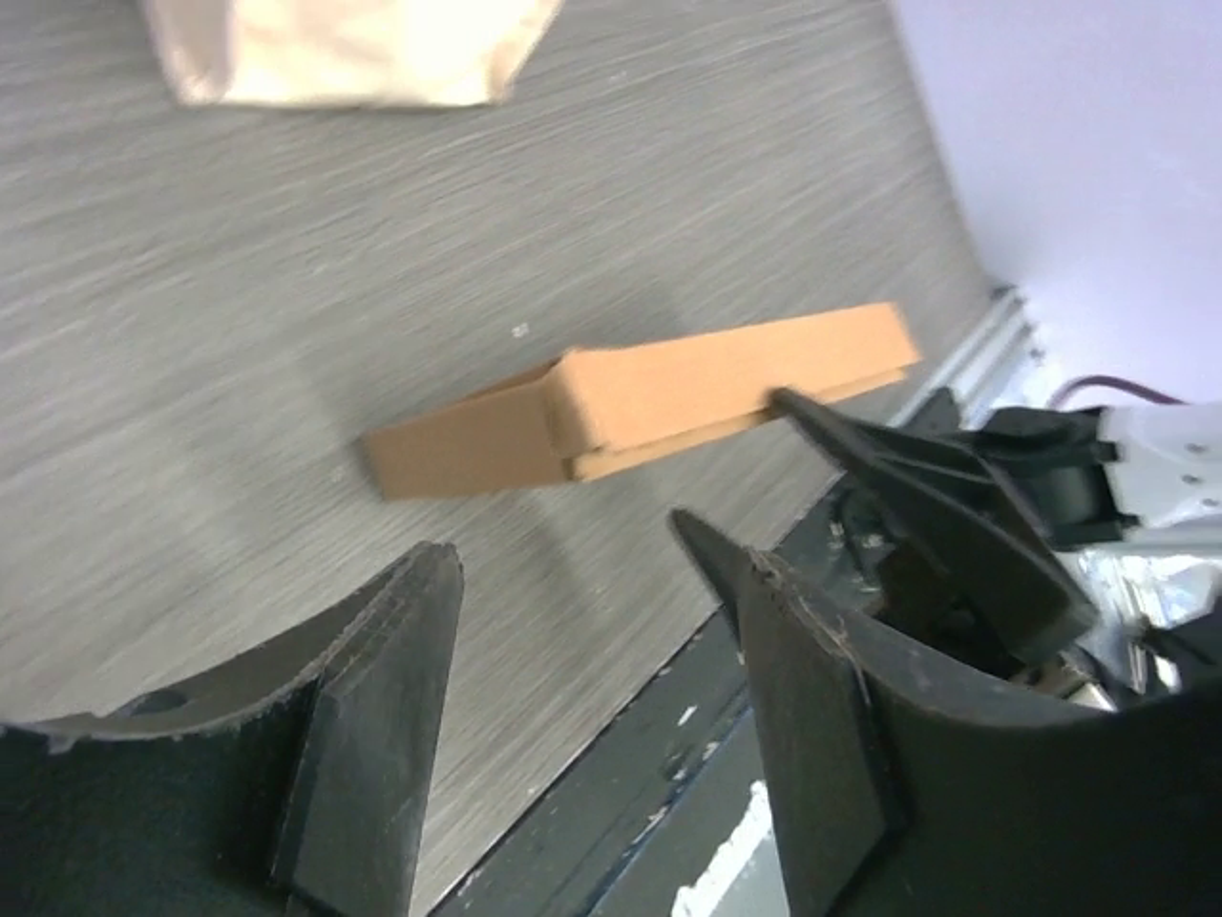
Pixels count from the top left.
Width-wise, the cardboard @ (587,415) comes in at 34 mm.
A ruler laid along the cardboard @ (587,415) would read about 236 mm.
